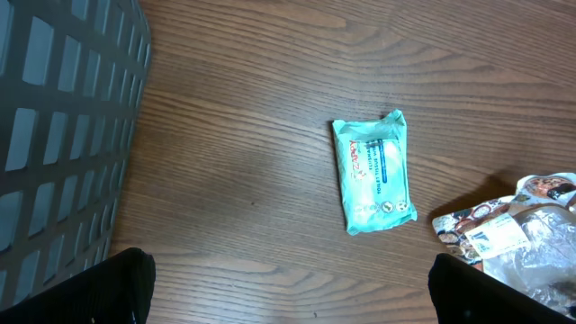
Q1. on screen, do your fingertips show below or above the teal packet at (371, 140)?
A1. below

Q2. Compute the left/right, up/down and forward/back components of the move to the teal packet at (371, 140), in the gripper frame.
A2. right: 3.4 inches, down: 1.7 inches, forward: 8.6 inches

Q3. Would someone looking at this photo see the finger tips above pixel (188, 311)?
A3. yes

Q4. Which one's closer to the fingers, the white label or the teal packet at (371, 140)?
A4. teal packet

